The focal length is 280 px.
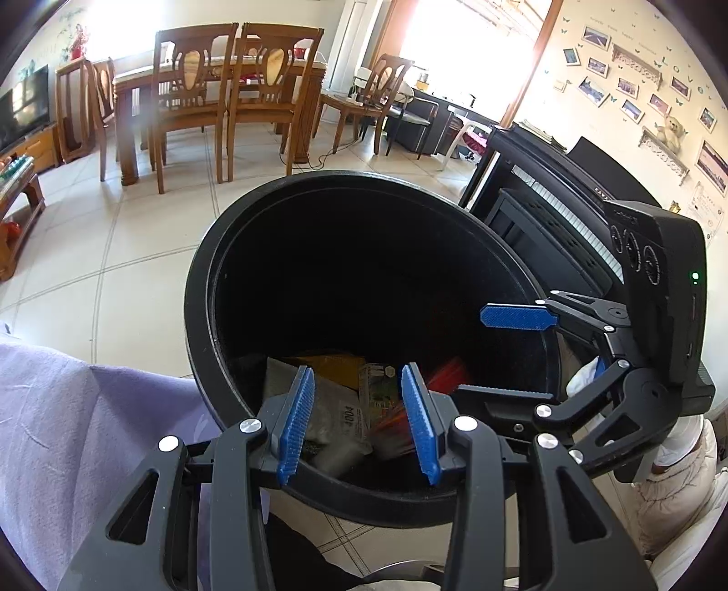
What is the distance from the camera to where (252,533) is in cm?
4.0

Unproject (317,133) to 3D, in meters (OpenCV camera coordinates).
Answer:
(-0.393, -1.661, 2.361)

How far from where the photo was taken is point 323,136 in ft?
7.70

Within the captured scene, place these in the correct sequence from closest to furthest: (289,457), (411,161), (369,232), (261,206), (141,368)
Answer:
(289,457), (261,206), (369,232), (141,368), (411,161)

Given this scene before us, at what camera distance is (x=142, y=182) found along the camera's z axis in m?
1.31

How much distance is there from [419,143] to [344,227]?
2.92 metres

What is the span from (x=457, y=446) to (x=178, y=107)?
1.88 metres

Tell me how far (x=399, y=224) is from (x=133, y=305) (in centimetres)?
104.8

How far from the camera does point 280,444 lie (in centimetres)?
7.2

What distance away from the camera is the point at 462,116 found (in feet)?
8.53

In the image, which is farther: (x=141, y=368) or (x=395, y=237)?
(x=141, y=368)

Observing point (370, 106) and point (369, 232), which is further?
point (370, 106)

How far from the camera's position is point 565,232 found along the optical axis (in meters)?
1.12

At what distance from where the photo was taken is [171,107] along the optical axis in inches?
41.56

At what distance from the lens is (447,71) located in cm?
272.2

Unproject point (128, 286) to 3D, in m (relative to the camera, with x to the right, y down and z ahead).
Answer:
(-0.931, -0.073, 0.859)

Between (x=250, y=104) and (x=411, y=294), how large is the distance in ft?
5.32
